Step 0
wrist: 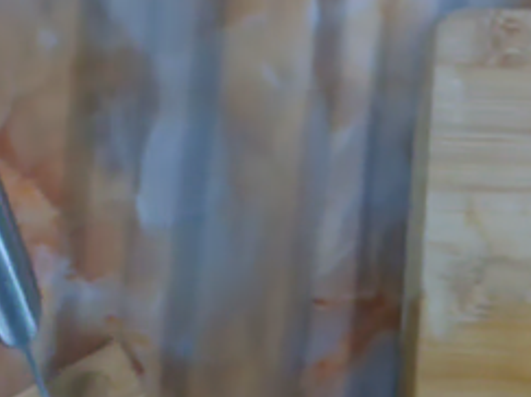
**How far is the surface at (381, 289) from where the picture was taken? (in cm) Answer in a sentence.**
From the lens, the surface at (381, 289) is about 35cm away.

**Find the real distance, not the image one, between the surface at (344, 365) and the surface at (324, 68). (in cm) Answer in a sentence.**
From the surface at (344, 365) to the surface at (324, 68) it is 10cm.

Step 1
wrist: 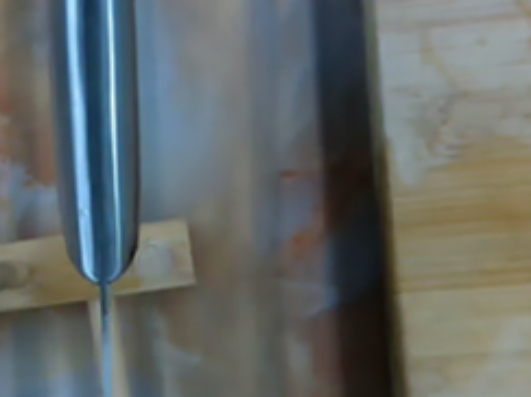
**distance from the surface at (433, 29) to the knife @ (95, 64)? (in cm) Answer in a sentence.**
distance from the surface at (433, 29) to the knife @ (95, 64) is roughly 18cm

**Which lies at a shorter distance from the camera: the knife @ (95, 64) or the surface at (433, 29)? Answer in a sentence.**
In the depth comparison of the knife @ (95, 64) and the surface at (433, 29), the closer one is the knife @ (95, 64).

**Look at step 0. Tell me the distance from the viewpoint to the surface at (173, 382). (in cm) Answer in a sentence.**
The surface at (173, 382) is at a depth of 34cm.

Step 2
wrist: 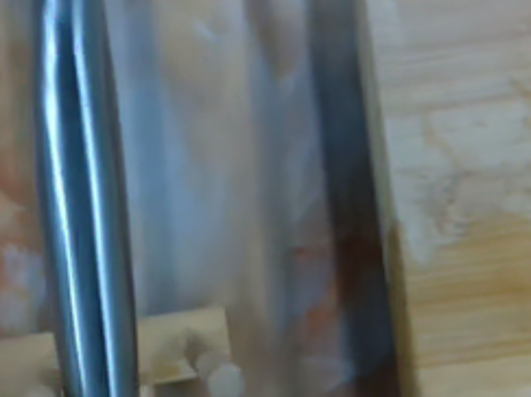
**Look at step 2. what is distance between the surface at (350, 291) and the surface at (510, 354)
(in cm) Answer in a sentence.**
In the real scene, the surface at (350, 291) and the surface at (510, 354) are separated by 5cm, point to point.

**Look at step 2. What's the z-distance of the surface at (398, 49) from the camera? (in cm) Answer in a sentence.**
By my estimate, the surface at (398, 49) is 33cm from the camera.

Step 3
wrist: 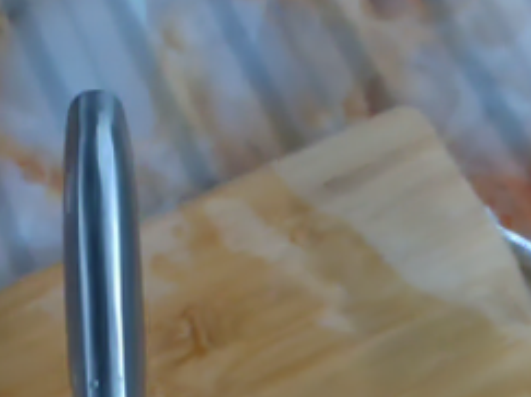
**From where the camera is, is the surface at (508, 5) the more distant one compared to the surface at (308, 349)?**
Yes.

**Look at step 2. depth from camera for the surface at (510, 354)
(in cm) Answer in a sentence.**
Relative to the camera, the surface at (510, 354) sits at a depth of 33cm.

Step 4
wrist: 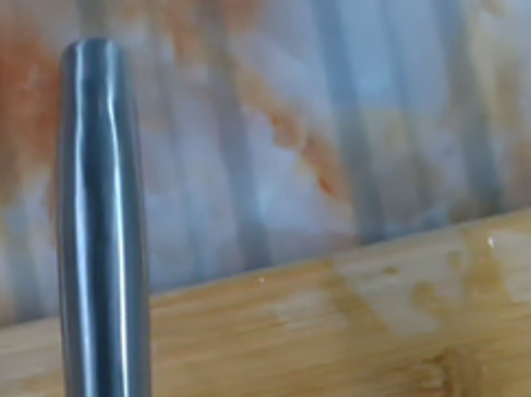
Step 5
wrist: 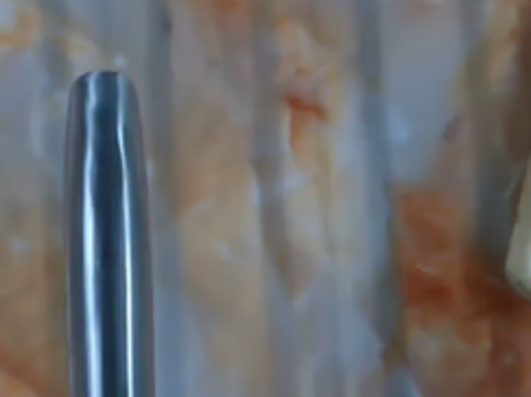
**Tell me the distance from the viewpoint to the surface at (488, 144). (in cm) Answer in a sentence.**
Measured from the camera, the surface at (488, 144) is 39cm away.

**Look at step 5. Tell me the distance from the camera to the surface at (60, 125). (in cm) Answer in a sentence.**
The surface at (60, 125) sits 37cm from the camera.

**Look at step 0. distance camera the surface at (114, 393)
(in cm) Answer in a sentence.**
Measured from the camera, the surface at (114, 393) is 32cm away.

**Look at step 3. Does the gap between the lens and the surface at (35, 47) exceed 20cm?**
Yes.

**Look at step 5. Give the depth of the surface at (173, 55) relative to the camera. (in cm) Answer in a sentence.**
From where the picture was taken, the surface at (173, 55) is about 38cm away.

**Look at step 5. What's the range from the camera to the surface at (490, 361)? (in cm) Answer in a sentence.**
The distance from the camera to the surface at (490, 361) is 37cm.

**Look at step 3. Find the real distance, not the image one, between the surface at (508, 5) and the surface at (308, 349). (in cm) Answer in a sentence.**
The real-world distance between the surface at (508, 5) and the surface at (308, 349) is approximately 18cm.

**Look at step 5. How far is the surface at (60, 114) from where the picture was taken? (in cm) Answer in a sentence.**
Along the camera's viewing axis, the surface at (60, 114) is 37cm out.

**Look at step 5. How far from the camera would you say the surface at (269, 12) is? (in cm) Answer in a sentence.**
Seen from the camera, the surface at (269, 12) lies at a depth of 39cm.

